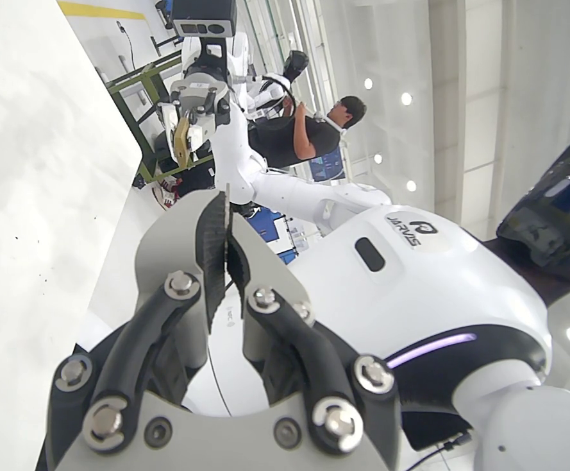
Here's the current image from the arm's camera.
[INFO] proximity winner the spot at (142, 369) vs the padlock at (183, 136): spot at (142, 369)
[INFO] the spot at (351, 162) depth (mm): 6372
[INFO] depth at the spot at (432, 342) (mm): 378
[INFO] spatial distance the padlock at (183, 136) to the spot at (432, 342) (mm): 360
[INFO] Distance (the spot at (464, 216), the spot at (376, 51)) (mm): 2839
